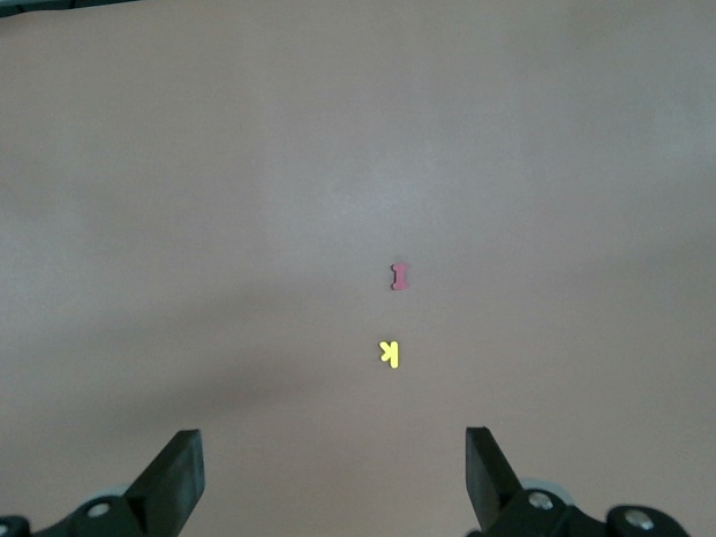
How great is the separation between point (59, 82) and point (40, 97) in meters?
0.026

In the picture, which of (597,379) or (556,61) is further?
(597,379)

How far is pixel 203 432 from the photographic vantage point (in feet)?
1.770

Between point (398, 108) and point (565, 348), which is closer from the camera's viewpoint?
point (398, 108)

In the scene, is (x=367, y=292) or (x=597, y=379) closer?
(x=367, y=292)

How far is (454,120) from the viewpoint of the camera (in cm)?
54.7

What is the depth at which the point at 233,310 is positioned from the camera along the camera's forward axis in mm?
534

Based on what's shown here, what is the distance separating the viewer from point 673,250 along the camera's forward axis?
0.590 m

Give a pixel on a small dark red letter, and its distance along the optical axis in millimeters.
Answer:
(398,278), 550 millimeters

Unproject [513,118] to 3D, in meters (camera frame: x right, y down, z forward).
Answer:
(0.195, -0.189, 0.554)

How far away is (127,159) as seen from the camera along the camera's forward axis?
0.510 metres

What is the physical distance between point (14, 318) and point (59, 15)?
0.342m

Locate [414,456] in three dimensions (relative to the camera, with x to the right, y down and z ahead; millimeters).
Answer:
(73, 243, 571)

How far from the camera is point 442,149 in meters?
0.547

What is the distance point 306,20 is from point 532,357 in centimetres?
50.3

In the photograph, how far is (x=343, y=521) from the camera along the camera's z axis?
0.566m

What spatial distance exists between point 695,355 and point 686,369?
0.076ft

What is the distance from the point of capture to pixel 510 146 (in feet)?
1.826
